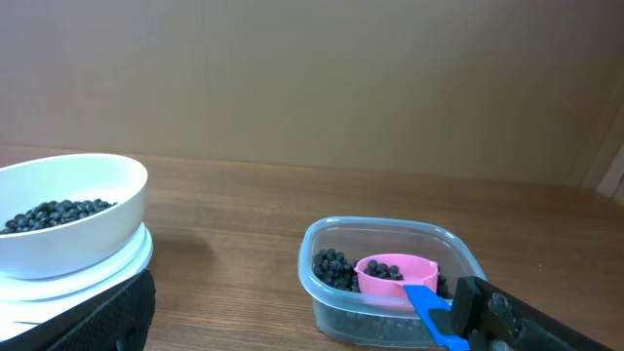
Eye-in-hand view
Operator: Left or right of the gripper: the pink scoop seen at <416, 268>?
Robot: Looks like right.
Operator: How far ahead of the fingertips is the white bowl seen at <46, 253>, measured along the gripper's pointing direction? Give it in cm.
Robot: 13.3 centimetres along the approach axis.
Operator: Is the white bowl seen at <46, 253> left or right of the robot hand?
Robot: Going by the photo, left.
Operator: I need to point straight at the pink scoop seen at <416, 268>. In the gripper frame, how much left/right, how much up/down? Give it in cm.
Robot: To center the pink scoop seen at <416, 268> on the tool axis, the gripper moves 10.8 centimetres right and 14.7 centimetres down.
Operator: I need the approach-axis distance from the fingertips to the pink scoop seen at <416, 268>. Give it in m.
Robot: 0.179 metres along the approach axis.
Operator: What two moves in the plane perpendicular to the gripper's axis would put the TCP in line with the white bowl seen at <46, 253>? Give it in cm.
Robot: The gripper should go 21.6 centimetres left and 9.3 centimetres down.
